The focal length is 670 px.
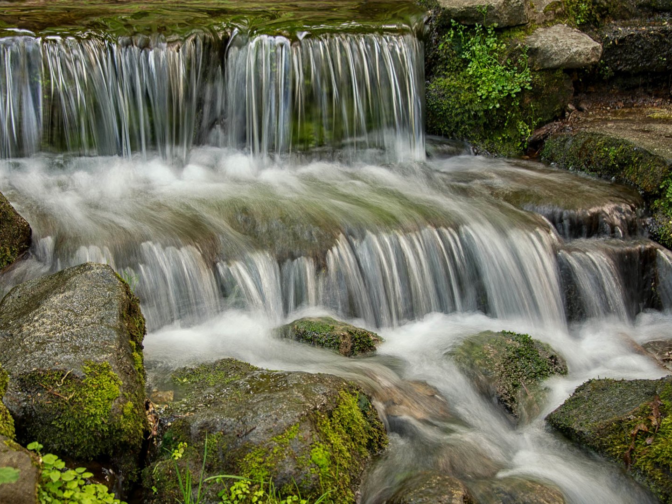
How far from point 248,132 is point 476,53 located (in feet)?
10.2

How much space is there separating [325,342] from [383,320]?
1.18m

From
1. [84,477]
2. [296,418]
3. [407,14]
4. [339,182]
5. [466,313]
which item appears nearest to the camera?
[84,477]

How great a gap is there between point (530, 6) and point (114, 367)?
7791mm

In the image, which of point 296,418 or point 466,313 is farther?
point 466,313

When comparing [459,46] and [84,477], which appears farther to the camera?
[459,46]

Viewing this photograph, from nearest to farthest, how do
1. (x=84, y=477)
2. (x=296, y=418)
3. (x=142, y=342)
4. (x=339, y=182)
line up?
(x=84, y=477) → (x=296, y=418) → (x=142, y=342) → (x=339, y=182)

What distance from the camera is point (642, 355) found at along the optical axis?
5653 mm

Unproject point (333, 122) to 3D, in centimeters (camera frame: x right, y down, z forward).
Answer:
(-3, -158, 820)

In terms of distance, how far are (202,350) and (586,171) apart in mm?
5191

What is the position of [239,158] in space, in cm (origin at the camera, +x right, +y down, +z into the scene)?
(-114, -110, 785)

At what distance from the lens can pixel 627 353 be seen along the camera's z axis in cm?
571

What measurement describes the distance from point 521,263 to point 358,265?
5.24 ft

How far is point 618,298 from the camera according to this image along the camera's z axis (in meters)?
6.46

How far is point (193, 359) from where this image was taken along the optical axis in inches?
180

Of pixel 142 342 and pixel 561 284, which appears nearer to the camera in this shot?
pixel 142 342

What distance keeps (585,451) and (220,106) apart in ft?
18.5

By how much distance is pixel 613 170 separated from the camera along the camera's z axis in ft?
25.2

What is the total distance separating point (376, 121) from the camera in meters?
8.38

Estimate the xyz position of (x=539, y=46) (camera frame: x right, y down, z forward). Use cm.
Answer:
(253, -256, 853)

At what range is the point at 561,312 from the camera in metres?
6.37

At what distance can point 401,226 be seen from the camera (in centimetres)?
650

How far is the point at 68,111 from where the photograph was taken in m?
7.32
